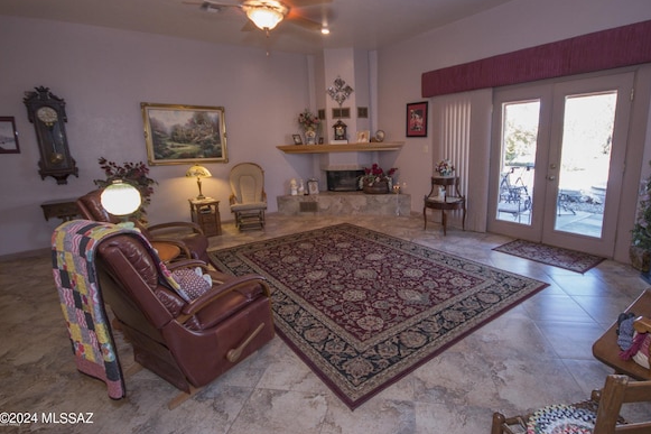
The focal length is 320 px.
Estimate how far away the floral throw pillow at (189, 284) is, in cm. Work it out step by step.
Opposite edges: (175, 268), (193, 300)
Real span ≈ 23.7 cm
Span in pixels = √((193 − 175)² + (300 − 268)²) = 37 px
Distance from the camera = focal length × real span / span in pixels = 320 × 23.7 / 37 = 205.0 cm
